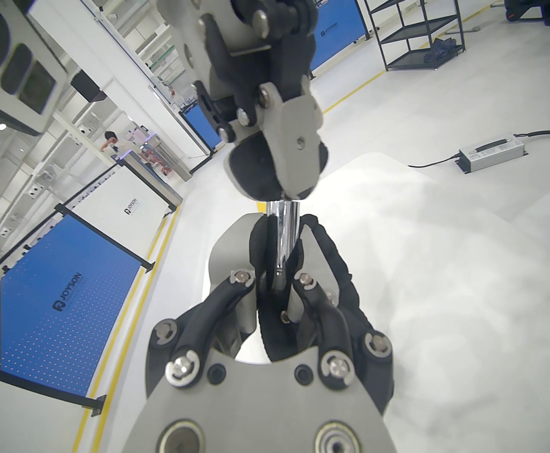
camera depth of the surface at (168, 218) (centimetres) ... 365
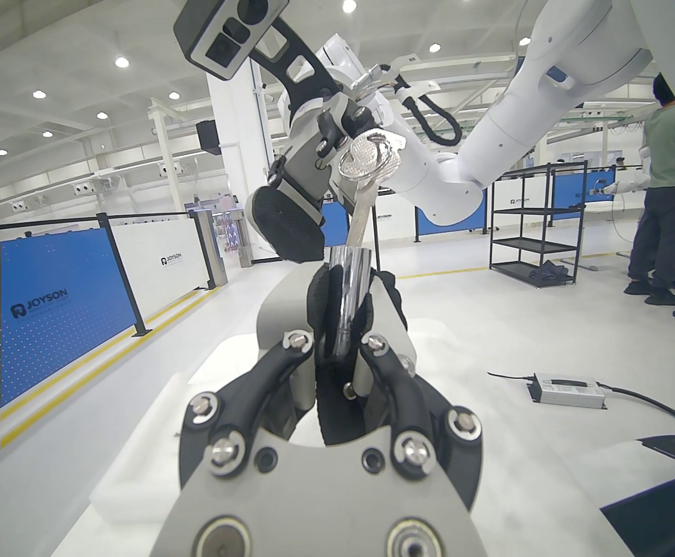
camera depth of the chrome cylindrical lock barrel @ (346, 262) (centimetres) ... 11
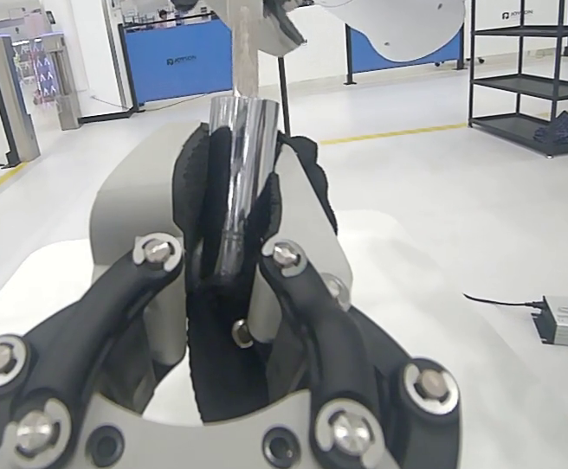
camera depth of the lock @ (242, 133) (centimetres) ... 11
